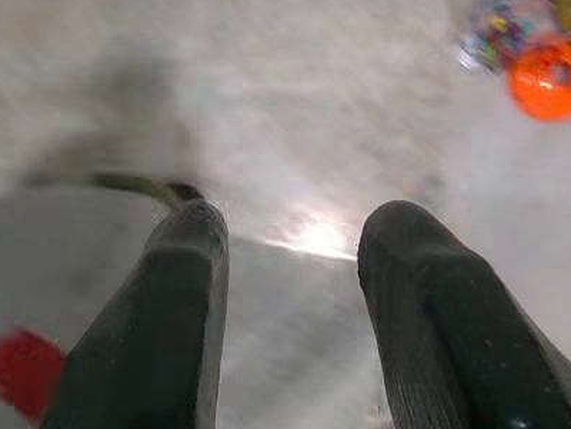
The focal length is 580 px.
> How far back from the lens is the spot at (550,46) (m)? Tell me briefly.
About 0.605 metres.
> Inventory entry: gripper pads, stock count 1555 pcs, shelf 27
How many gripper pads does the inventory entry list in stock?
1555 pcs
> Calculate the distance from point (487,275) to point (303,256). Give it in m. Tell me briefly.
0.551 metres
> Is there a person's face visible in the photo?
No, no face is visible.
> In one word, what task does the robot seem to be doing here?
Grasping
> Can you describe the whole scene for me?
Two dark gripper fingers reach in from the bottom over a pale, greyish surface with a bright glare between them. A shiny orange object sits beside something clear with multicolored specks at the upper right, and a blurry red object is at the lower left. A thin, dark greenish item is near the tip of the left finger.
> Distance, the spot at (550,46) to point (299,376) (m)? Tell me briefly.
roughly 0.432 metres
